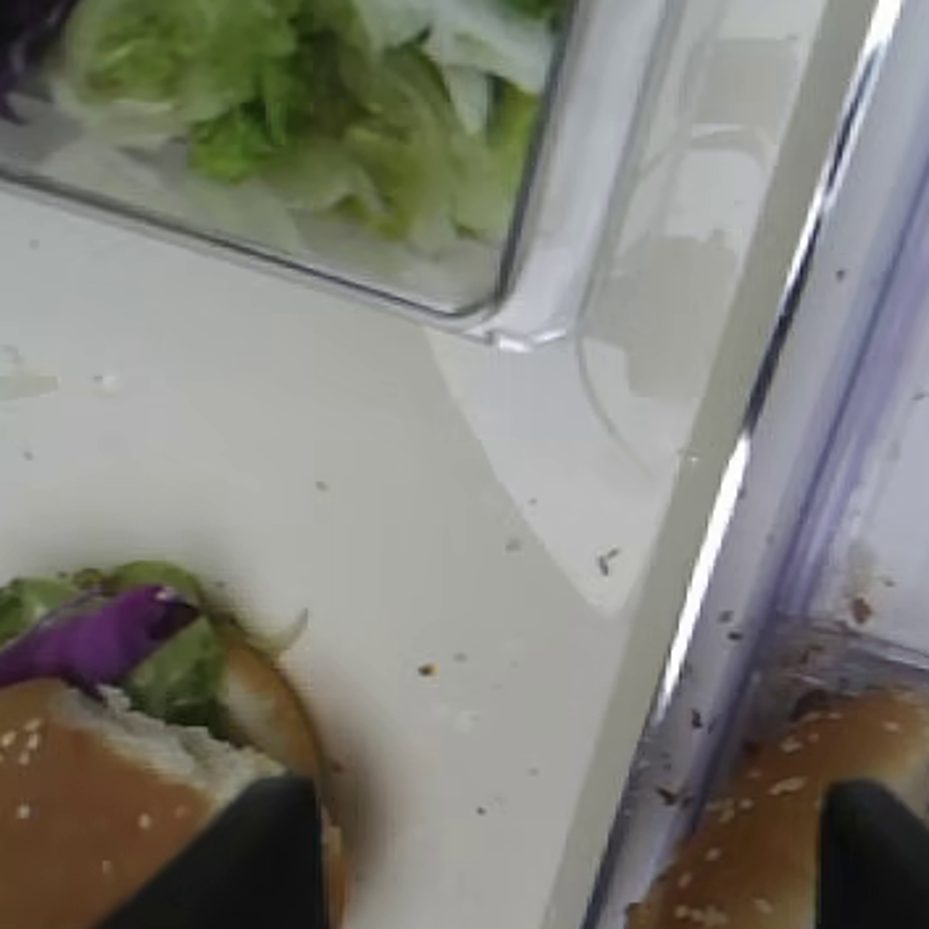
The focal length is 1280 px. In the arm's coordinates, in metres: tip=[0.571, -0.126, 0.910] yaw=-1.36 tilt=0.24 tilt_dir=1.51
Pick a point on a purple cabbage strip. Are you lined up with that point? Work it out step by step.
Purple cabbage strip: at (88, 643)
Where the gripper would land: (731, 485)
Offset right in the picture ≈ -0.115 m
Offset up in the picture ≈ -0.029 m
Picture right, in the arm's axes = (cos(yaw), sin(yaw)) = (cos(-1.36), sin(-1.36)) = (0.209, -0.978)
Picture up, in the arm's axes = (-sin(yaw), cos(yaw)) = (0.978, 0.209)
Move = offset right · picture right + offset up · picture up = -0.115 · (0.209, -0.978) + (-0.029) · (0.978, 0.209) = (-0.052, 0.106) m
Goal = tip + move = (0.571, -0.126) + (-0.052, 0.106) = (0.519, -0.020) m
Distance to move = √((-0.052)² + 0.106²) = 0.118 m
Lined up (within 0.02 m)? 0.118 ≥ 0.02, so no
